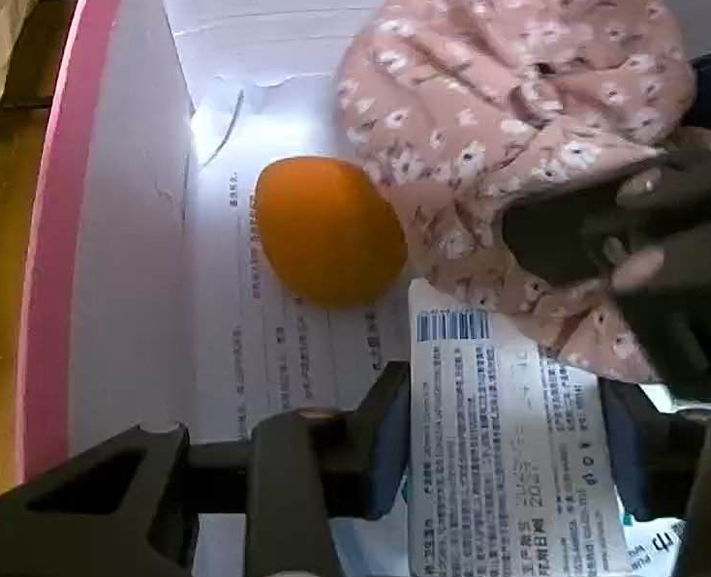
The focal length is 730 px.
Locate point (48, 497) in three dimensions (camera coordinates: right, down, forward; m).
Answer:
(-0.038, 0.025, 0.080)

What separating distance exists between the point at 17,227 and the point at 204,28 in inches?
34.73

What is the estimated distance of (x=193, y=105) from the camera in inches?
8.57

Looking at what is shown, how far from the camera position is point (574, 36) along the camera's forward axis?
5.22 inches

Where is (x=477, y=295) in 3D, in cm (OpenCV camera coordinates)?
(2.5, 0.2, 14.9)

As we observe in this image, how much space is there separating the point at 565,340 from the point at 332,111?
11.9cm

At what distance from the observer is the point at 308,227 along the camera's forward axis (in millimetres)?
186

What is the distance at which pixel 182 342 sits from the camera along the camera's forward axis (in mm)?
188

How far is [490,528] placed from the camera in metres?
0.124

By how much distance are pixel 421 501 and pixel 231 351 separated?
0.296 feet

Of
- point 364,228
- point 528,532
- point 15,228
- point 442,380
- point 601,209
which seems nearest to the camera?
point 601,209

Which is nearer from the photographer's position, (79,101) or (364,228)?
(79,101)

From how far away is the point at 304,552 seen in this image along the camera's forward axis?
2.82 inches

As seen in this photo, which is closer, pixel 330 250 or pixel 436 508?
pixel 436 508

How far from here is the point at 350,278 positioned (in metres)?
0.190

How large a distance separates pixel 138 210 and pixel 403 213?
5.9cm

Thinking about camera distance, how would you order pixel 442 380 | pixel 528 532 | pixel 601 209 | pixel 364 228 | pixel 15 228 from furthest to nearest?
pixel 15 228, pixel 364 228, pixel 442 380, pixel 528 532, pixel 601 209

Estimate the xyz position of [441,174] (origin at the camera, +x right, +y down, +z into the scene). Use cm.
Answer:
(1.6, -2.2, 13.6)

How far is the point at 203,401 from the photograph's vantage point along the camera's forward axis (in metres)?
0.197

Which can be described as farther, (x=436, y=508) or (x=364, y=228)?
(x=364, y=228)

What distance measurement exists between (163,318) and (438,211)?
74 mm

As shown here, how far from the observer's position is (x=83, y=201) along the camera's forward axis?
122 millimetres
